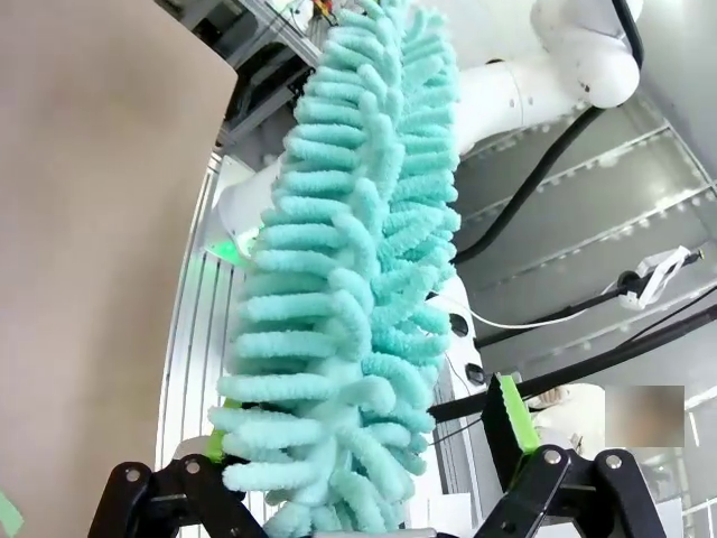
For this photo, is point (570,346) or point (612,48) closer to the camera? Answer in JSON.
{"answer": "point (612,48)"}
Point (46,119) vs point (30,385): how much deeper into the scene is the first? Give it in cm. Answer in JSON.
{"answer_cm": 9.4}
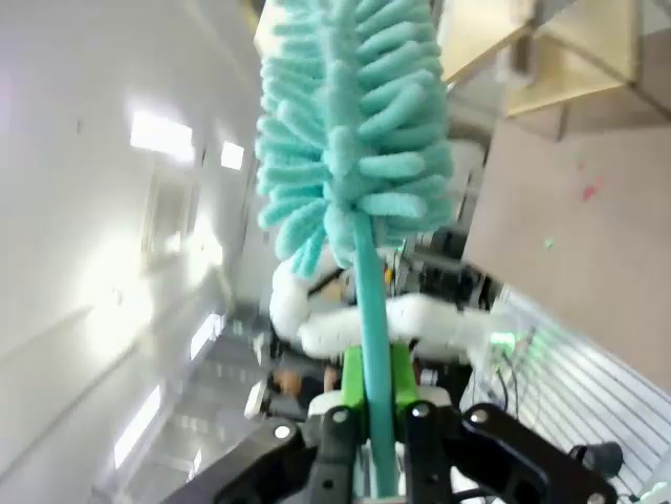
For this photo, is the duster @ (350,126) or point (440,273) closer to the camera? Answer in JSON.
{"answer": "duster @ (350,126)"}
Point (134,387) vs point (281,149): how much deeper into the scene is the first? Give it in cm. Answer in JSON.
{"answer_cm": 280.1}
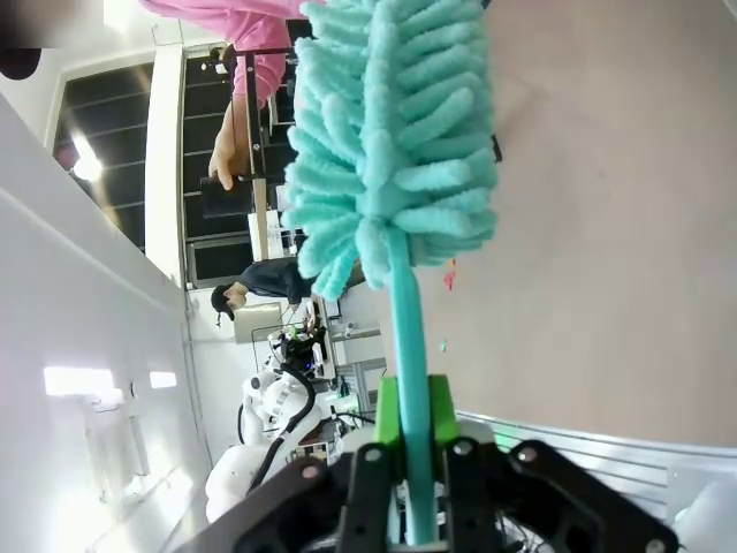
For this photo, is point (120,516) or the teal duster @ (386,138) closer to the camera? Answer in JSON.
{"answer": "teal duster @ (386,138)"}
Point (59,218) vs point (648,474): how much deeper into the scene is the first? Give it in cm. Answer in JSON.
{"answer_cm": 204.2}
